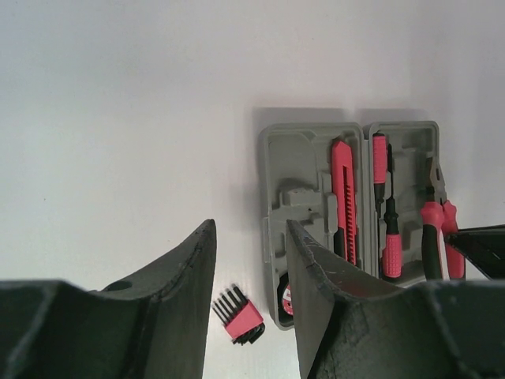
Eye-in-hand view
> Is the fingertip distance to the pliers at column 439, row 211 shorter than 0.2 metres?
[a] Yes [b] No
b
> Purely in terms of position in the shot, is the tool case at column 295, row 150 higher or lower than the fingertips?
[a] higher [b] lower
a
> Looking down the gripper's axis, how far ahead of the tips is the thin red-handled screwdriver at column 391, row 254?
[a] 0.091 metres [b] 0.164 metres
a
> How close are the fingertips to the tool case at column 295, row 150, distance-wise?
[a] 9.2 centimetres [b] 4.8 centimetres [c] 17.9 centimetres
c
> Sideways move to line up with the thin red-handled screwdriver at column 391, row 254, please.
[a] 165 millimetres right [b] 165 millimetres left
a
